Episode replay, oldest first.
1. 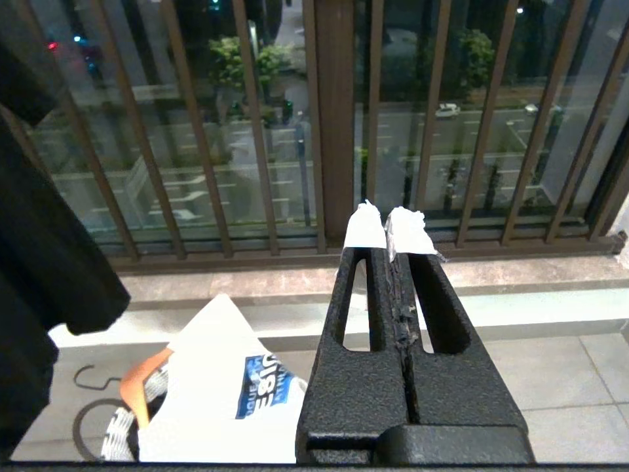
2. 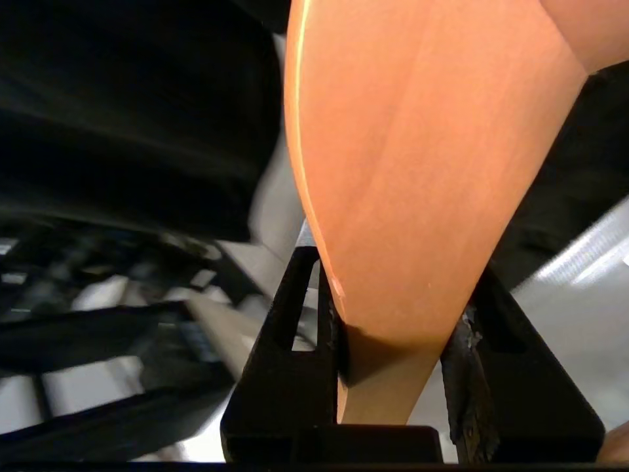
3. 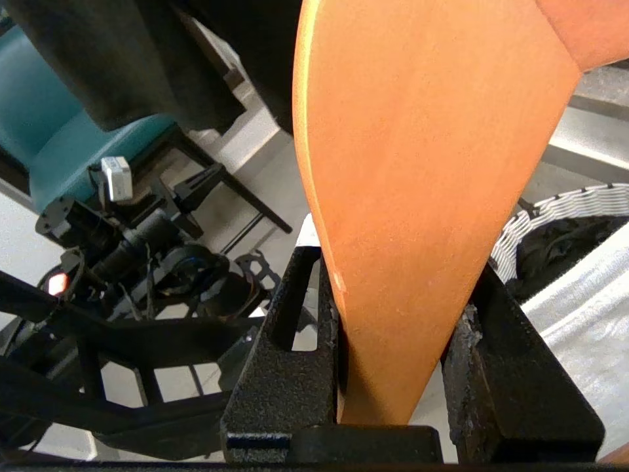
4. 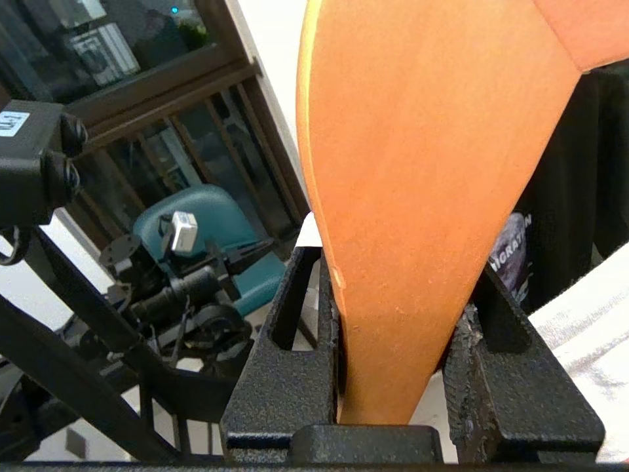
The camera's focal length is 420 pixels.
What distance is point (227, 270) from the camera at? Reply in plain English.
About 596 mm.
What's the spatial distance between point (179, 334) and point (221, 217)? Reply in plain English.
Somewhere around 881 mm.
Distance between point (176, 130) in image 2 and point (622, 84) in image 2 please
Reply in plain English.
About 427 mm apart.
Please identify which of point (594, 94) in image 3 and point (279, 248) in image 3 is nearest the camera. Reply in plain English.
That's point (594, 94) in image 3.
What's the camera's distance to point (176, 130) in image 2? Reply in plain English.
The camera is 347 mm from point (176, 130) in image 2.
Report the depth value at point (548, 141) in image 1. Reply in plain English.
966 mm, roughly.
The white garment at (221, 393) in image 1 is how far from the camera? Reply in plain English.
Looks like 860 mm.
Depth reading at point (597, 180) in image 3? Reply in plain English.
Roughly 968 mm.
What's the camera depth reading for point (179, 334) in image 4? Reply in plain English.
Depth: 590 mm.
